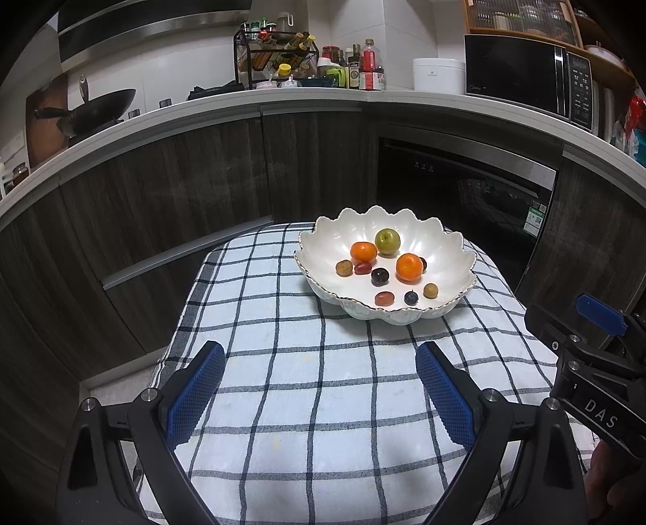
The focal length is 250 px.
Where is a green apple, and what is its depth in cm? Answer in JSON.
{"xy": [386, 239], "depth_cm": 42.9}
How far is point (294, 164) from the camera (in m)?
0.701
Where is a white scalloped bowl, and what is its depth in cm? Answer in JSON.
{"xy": [324, 246], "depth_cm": 43.8}
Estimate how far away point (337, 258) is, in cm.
44.5
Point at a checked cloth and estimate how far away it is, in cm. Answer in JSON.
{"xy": [321, 425], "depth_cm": 22.1}
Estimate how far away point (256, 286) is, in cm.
40.4
